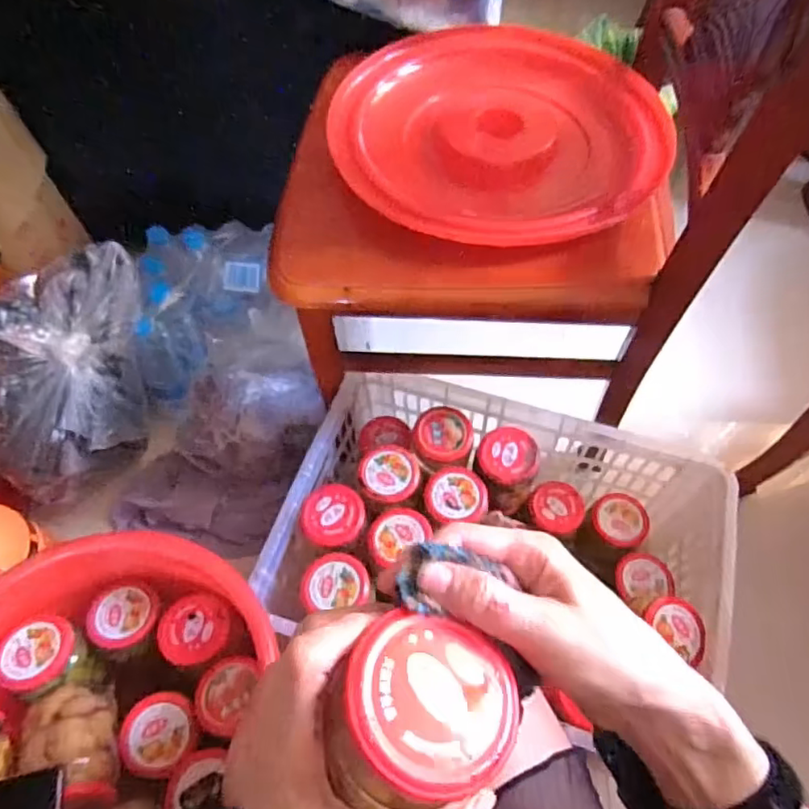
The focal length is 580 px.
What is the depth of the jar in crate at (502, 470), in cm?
72.6
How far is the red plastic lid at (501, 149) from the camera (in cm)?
67.1
